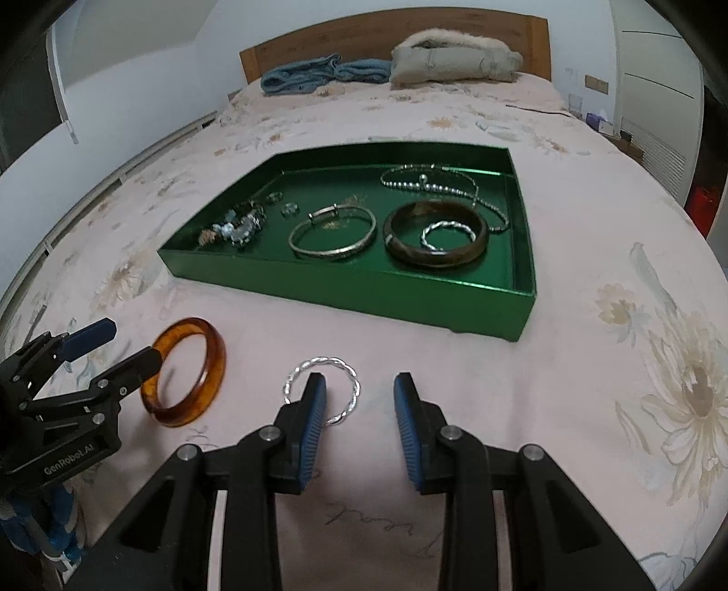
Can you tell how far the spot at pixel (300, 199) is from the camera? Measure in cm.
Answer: About 27.9 cm from the camera.
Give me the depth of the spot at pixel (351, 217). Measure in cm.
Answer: I'd estimate 23.1 cm.
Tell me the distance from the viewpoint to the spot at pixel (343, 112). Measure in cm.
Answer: Around 62.8 cm.
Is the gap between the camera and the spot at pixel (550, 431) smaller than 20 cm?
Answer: yes
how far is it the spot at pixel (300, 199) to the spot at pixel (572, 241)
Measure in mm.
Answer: 262 mm
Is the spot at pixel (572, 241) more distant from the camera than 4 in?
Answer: yes
